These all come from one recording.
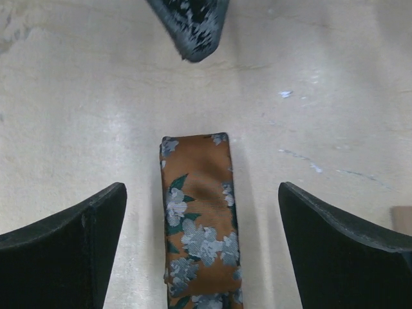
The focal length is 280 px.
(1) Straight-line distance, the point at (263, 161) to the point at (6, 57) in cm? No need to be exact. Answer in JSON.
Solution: {"value_cm": 20}
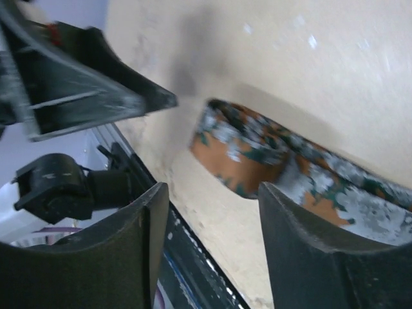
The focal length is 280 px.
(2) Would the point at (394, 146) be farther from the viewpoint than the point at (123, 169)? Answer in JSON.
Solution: {"value": false}
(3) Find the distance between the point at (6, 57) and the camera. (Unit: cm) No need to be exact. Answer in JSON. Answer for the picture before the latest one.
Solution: {"value_cm": 21}
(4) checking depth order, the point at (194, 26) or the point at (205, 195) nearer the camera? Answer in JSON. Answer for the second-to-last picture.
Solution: {"value": "point at (194, 26)"}
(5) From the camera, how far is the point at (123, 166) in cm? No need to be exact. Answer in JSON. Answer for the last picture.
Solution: {"value_cm": 48}
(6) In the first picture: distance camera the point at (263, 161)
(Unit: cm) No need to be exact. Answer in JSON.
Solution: {"value_cm": 18}
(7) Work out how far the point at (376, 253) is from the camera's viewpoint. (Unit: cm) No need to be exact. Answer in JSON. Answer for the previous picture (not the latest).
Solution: {"value_cm": 7}
